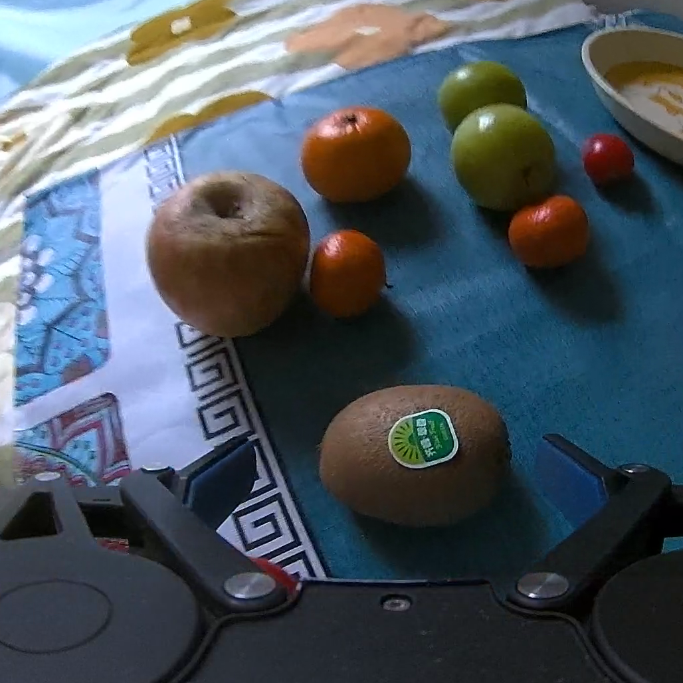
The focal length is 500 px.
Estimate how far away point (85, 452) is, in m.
0.19
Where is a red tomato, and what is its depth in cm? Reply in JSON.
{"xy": [607, 157], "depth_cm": 24.3}
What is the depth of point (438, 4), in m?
0.84
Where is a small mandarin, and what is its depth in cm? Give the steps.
Pixel: (346, 273)
Edges: (347, 230), (347, 317)
Span in the image = 317 - 230 = 87 px
Real span ~ 3.7 cm
Distance = focal length * real span / span in the image = 500 * 3.7 / 87 = 21.3 cm
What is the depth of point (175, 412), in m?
0.20
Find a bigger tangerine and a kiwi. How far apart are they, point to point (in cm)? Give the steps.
Bigger tangerine: pixel (356, 153), depth ~ 23.2 cm
Kiwi: pixel (413, 455), depth ~ 14.6 cm
Offset in the image plane ~ 12.7 cm
Depth offset = 23.2 - 14.6 = 8.6 cm
Total distance = sqrt(offset in the image plane**2 + depth offset**2) = sqrt(12.7**2 + 8.6**2) = 15.3 cm
